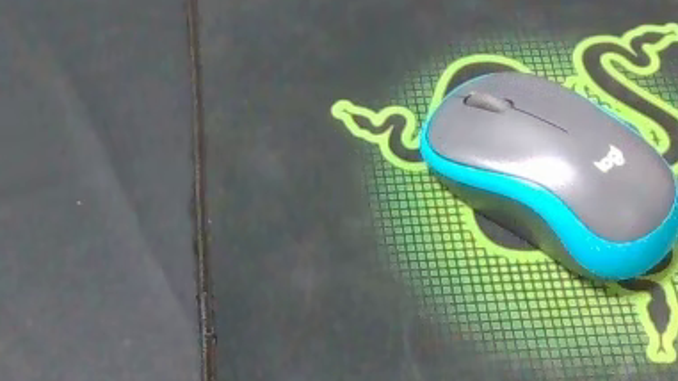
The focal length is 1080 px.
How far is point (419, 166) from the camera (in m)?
0.409
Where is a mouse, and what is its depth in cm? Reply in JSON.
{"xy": [525, 148], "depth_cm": 36.9}
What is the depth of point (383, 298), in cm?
38.0
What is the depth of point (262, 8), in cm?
45.0
